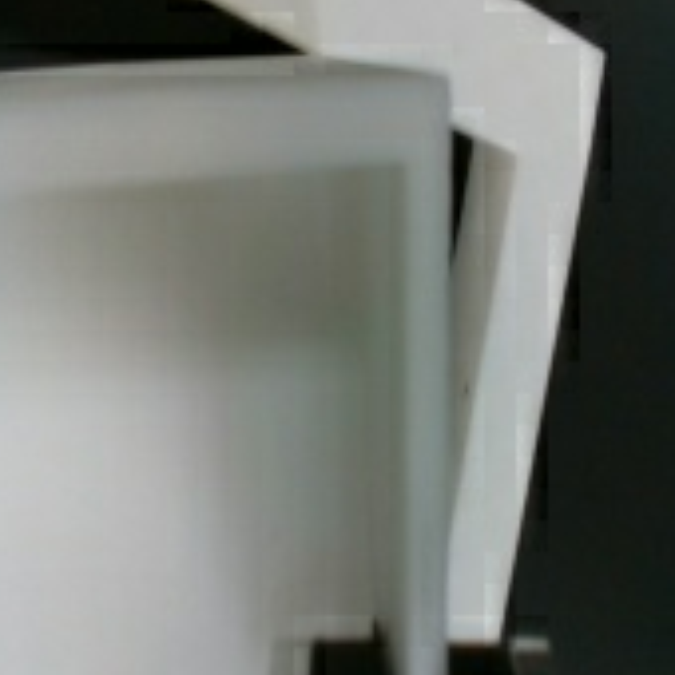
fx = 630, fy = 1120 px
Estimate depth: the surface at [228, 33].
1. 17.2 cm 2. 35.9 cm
1.
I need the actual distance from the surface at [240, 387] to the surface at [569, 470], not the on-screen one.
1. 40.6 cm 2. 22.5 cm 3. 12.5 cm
3.
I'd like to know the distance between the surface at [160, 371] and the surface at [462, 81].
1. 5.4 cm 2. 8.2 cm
2.
